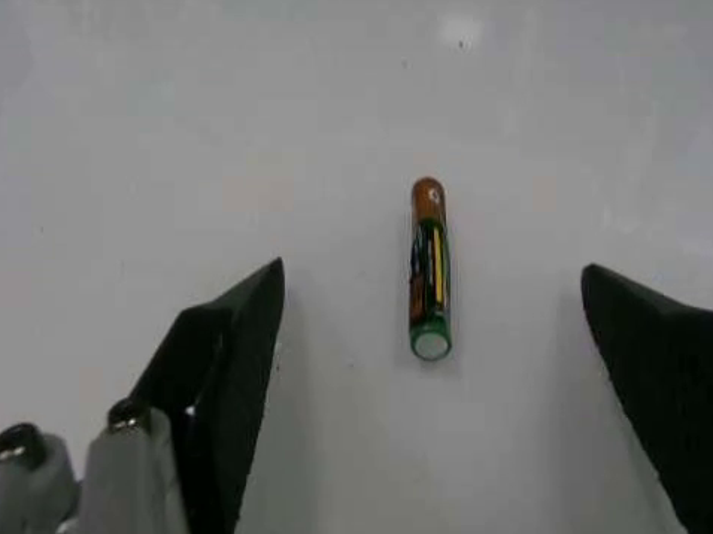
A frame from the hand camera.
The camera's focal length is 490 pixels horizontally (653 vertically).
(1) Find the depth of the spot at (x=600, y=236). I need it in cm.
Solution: 14 centimetres
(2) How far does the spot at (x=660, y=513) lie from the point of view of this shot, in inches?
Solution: 4 inches
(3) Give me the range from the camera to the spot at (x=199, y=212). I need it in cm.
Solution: 15 centimetres
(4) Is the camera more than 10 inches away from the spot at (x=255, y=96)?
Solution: no
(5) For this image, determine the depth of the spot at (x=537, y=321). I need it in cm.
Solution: 12 centimetres
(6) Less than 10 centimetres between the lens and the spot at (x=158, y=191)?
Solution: no
